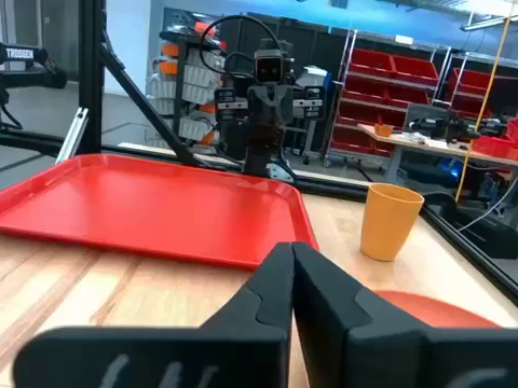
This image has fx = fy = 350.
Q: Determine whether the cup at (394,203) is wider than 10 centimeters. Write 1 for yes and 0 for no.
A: 0
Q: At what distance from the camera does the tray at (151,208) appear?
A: 54.7 centimeters
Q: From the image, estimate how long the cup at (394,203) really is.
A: 11.5 centimeters
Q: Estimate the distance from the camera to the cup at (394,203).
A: 47.6 centimeters
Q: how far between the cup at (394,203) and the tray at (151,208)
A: 35.9 centimeters
